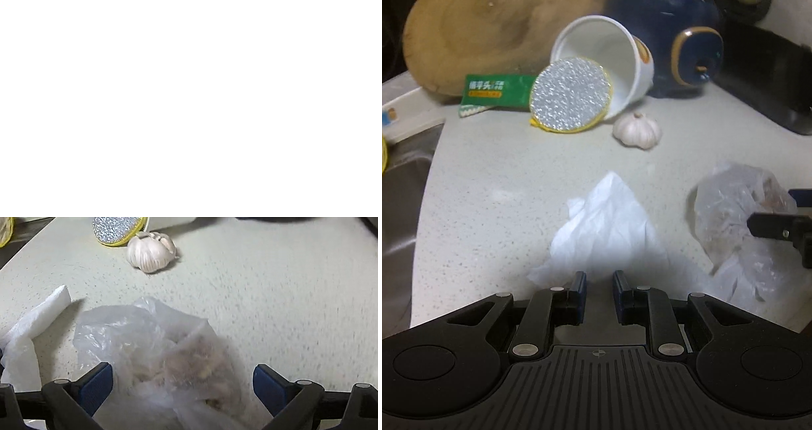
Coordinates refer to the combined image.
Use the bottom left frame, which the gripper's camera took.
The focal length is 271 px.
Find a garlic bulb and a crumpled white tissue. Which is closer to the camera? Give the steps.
Garlic bulb: pixel (151, 253), depth ≈ 27.1 cm
Crumpled white tissue: pixel (41, 320), depth ≈ 22.4 cm
Comparison: 22.4 < 27.1
Answer: crumpled white tissue
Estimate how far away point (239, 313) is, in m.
0.228
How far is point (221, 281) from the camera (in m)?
0.264
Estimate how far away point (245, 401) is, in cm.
14.6
